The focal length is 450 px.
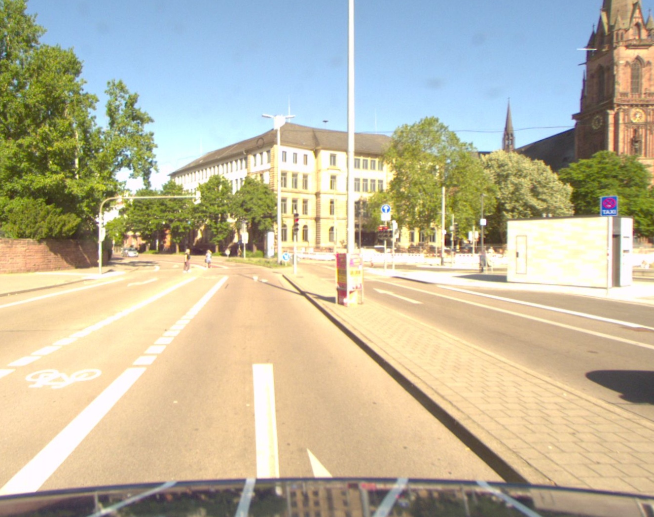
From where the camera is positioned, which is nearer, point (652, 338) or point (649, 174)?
point (652, 338)

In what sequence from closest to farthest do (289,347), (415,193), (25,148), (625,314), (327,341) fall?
(289,347), (327,341), (625,314), (25,148), (415,193)

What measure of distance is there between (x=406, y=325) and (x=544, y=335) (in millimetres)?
2577

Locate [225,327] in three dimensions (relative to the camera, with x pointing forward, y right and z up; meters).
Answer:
(9.47, -2.26, -1.49)

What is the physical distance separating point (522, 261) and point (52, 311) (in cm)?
1880

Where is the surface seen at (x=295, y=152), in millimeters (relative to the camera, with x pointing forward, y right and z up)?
(78626, -6186, 18535)

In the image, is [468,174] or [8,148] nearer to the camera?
[8,148]

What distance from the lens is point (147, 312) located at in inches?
459

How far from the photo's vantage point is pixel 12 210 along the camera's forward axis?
98.5 feet

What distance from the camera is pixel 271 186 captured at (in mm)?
69836

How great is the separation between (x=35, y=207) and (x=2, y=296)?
16415mm

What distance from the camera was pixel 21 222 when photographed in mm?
27452

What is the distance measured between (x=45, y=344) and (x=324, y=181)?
74.7 meters

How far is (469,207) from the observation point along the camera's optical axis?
6539 cm

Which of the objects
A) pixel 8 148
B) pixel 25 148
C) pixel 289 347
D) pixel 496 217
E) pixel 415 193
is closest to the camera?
pixel 289 347

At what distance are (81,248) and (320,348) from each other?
32.4 m

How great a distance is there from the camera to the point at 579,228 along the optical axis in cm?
1982

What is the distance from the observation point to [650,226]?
8585 centimetres

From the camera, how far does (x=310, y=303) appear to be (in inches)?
505

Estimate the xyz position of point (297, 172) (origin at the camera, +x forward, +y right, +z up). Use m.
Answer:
(78.90, -5.89, 15.10)

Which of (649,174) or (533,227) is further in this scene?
(649,174)

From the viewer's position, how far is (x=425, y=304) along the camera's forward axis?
13935 mm

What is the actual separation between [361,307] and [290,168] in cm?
6877
